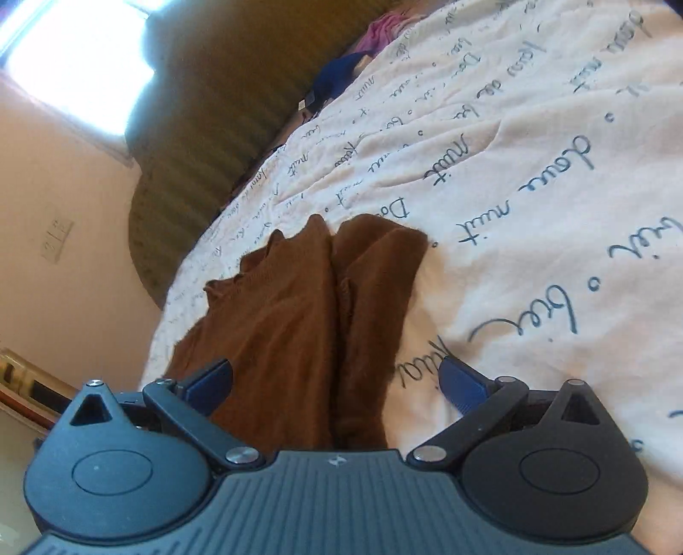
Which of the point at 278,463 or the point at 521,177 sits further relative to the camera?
the point at 521,177

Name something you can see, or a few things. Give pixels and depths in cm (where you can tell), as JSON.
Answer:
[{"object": "bedspread", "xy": [533, 213], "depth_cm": 12.9}, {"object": "bright window", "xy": [77, 64]}]

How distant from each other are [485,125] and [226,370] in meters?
0.210

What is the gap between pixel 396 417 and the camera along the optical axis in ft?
0.450

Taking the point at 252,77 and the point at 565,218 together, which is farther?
the point at 252,77

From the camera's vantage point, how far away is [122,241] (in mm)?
931

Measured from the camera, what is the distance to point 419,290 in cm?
16.9

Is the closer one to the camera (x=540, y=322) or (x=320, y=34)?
(x=540, y=322)

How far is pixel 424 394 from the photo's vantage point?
0.436 ft

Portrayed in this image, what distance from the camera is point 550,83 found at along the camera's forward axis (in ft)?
0.458

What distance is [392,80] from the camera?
33.3 cm

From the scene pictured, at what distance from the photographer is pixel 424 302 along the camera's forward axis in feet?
0.534

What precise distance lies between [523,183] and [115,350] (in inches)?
50.02

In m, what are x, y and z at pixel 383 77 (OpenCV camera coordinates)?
(0.058, -0.269, 0.342)

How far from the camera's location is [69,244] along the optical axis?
831 millimetres

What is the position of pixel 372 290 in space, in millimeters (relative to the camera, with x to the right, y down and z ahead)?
(18, 2, 169)

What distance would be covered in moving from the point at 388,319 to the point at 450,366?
5.0cm

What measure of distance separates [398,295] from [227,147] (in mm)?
1085
